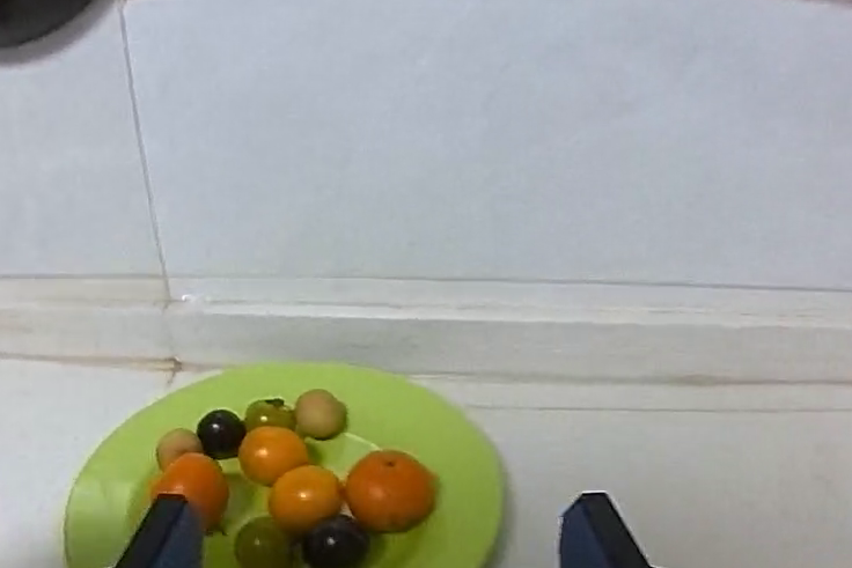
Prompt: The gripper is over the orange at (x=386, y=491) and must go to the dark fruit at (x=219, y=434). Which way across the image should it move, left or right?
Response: Left

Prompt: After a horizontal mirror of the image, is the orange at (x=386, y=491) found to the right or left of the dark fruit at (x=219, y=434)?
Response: Left

